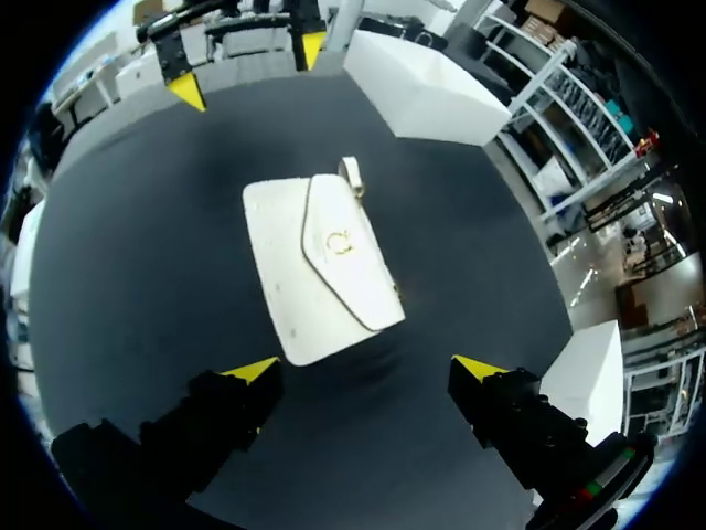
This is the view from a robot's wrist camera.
<question>Let me know the depth of point (279, 407). Give it in cm. Round it. Reply in plain English.</question>
<answer>Somewhere near 22 cm.</answer>
<question>what depth is point (306, 308) at
Give it in cm. Round it. Reply in plain English.</question>
<answer>Looks like 21 cm.</answer>
<question>Please give distance of point (269, 262) from point (389, 306). Give it in cm. Round it. Reply in plain English.</question>
<answer>Roughly 13 cm in a straight line.</answer>
<question>Depth to point (364, 367), please. Give it in cm. Round it. Reply in plain English.</question>
<answer>26 cm or so.</answer>
<question>how far away is point (389, 306) from the camera in this shot
Give it in cm. Round it. Reply in plain English.</question>
<answer>Maybe 24 cm.</answer>
<question>Is point (269, 262) less than 10 cm away from where the picture was taken?</question>
<answer>nope</answer>
<question>Find the real distance, not the image one, between point (498, 202) and point (306, 308). Give it in cm. Round it. Reply in plain English.</question>
<answer>Close to 47 cm.</answer>
<question>If I'm looking through this camera, how far away is point (407, 186) (cm)? Round it. Reply in plain English.</question>
<answer>38 cm.</answer>
